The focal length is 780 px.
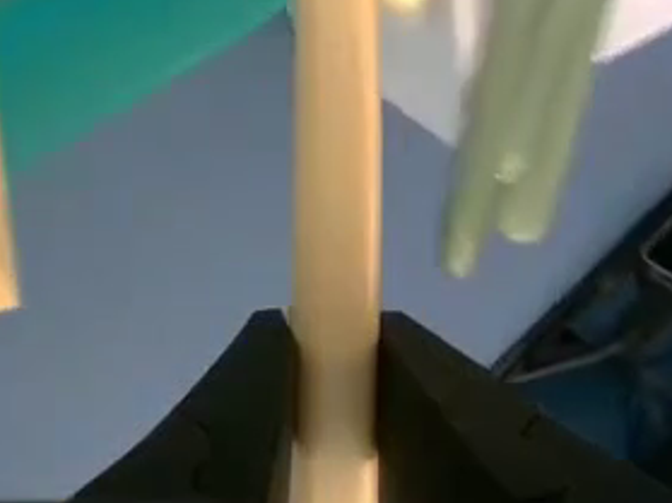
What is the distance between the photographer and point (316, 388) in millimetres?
98

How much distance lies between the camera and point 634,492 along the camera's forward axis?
0.211 ft

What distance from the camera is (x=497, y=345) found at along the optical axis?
40.1 cm

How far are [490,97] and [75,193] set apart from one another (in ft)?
0.388

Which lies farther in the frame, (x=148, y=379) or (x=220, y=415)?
(x=148, y=379)

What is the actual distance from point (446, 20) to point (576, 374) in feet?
0.945

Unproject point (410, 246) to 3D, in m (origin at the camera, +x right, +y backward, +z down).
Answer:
(0.029, -0.323, -0.002)

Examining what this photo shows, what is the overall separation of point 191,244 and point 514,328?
205 mm

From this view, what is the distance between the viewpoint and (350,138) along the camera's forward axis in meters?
0.098

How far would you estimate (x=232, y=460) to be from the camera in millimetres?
65

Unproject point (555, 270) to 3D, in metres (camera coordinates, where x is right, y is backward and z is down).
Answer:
(0.107, -0.400, 0.009)

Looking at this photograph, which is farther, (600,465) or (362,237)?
(362,237)

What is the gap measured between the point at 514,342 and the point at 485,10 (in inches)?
10.32

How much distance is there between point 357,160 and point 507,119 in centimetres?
9.3

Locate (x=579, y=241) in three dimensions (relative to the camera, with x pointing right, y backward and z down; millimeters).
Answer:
(119, -400, -5)

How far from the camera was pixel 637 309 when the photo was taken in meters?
0.408

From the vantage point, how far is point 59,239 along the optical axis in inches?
8.76

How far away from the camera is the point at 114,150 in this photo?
8.63 inches

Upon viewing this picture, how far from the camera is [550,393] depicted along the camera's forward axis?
414 millimetres

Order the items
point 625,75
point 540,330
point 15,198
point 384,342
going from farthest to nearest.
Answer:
point 540,330 > point 625,75 > point 15,198 > point 384,342

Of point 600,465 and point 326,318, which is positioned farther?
point 326,318

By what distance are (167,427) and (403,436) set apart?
29 millimetres

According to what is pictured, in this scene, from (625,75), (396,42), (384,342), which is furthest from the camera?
(625,75)
